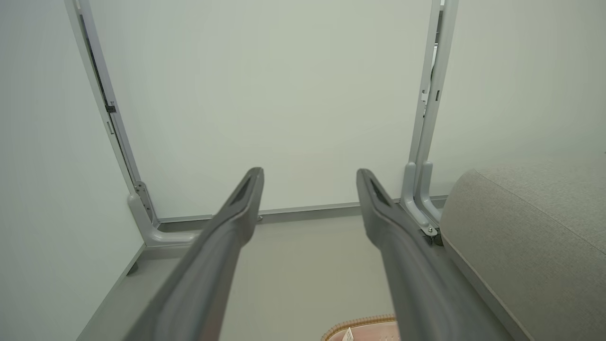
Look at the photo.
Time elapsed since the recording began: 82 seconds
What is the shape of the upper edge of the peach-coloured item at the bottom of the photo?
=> Its upper edge is curved.
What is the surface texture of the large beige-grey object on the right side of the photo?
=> Its surface has a fine, slightly speckled, fabric-like texture.
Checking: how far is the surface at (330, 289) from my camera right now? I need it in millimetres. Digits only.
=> 661
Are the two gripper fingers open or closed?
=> The two gripper fingers are open, with a gap between them.
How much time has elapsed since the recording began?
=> 82 seconds
